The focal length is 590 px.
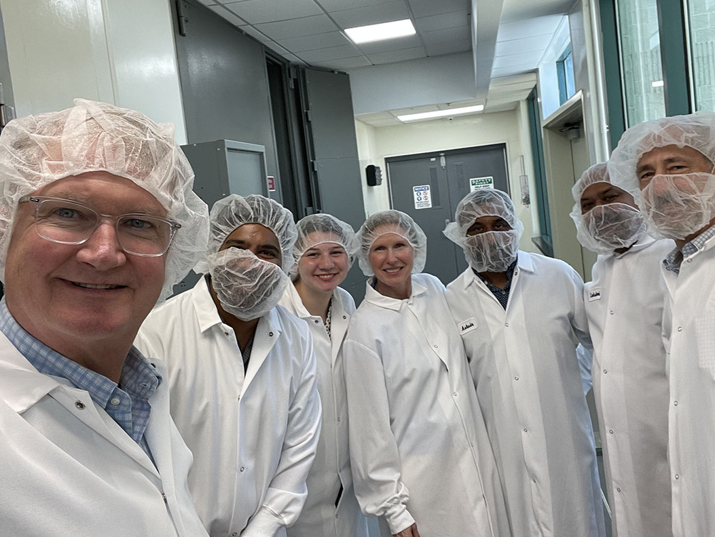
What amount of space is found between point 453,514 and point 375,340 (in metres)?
0.66

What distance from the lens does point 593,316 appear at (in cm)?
210

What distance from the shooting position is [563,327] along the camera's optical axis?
7.33ft

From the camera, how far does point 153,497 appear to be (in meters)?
0.91

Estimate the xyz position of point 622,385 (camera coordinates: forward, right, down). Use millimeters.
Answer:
(1951, 882, 388)

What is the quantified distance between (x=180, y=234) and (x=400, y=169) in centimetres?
784

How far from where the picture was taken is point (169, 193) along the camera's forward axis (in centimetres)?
103

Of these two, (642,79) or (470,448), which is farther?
(642,79)

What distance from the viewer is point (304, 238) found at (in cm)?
233

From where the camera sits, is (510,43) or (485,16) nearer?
(485,16)

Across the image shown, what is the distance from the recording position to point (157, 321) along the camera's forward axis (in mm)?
1692

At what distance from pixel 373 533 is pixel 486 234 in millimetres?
1855

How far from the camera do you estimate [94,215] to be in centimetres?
89

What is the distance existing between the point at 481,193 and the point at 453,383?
0.80 m

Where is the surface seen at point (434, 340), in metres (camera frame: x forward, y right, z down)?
(2.14, 0.28, 0.26)

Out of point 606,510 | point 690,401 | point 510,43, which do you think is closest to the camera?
point 690,401

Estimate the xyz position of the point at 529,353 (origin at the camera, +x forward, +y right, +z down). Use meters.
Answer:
(2.18, 0.64, 0.32)

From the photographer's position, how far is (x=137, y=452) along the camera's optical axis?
910 millimetres

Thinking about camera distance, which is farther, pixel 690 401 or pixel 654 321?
pixel 654 321

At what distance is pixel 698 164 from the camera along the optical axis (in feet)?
5.47

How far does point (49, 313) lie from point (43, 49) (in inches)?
72.8

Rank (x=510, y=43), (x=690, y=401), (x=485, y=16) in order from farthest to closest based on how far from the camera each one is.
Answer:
1. (x=510, y=43)
2. (x=485, y=16)
3. (x=690, y=401)

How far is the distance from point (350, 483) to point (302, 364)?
0.60 meters
